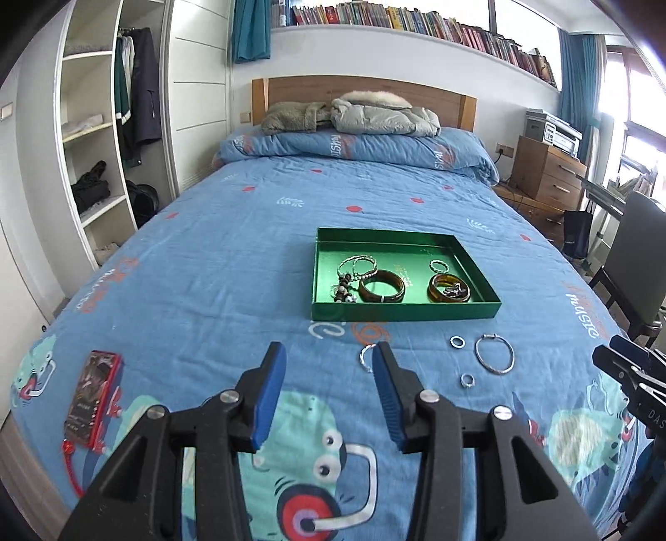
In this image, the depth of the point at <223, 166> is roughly 1162 millimeters.
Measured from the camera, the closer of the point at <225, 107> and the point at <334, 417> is the point at <334, 417>.
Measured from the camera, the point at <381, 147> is 1147 millimeters away.
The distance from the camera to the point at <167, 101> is 885 millimeters.
